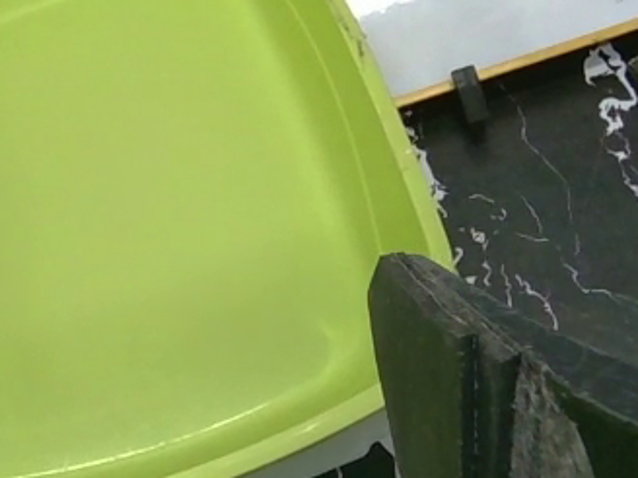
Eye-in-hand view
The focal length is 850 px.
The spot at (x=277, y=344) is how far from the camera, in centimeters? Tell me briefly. The spot at (x=277, y=344) appears at a camera distance of 40.8 centimeters.
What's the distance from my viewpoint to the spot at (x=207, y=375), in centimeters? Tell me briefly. The spot at (x=207, y=375) sits 40.3 centimeters from the camera.
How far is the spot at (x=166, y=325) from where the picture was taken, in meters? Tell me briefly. The distance from the camera to the spot at (x=166, y=325) is 0.413 meters.
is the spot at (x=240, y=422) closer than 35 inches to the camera yes
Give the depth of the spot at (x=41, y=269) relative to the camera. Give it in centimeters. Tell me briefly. Along the camera's viewing axis, the spot at (x=41, y=269) is 42.2 centimeters out.
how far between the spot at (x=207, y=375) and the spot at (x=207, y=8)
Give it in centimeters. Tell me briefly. The straight-line distance between the spot at (x=207, y=375) and the spot at (x=207, y=8) is 21.5 centimeters.
